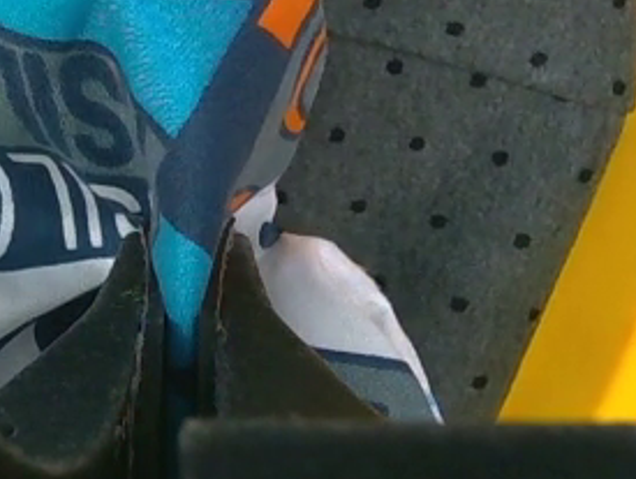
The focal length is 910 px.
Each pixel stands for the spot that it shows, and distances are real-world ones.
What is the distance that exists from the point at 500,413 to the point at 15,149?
6.39 inches

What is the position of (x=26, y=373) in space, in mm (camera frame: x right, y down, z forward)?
(-29, 13, 89)

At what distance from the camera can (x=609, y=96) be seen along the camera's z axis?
230 millimetres

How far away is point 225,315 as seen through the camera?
10.6 centimetres

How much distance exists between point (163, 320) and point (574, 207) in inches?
6.27

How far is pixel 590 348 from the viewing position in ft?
0.761

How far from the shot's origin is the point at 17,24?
12.3cm

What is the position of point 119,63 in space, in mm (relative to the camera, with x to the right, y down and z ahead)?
(-26, -23, 115)

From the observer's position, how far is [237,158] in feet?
0.371

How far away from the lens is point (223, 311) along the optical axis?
10.8cm

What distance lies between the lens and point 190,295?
111 mm

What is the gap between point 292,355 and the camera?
0.095 m

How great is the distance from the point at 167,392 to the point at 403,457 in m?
0.057

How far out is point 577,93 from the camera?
229mm

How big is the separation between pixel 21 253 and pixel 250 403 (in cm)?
7.6

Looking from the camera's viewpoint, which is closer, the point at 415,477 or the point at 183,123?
the point at 415,477

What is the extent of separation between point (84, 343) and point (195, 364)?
0.042ft

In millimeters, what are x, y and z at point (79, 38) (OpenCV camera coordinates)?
(-32, -27, 119)

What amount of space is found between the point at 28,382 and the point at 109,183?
5.3 centimetres
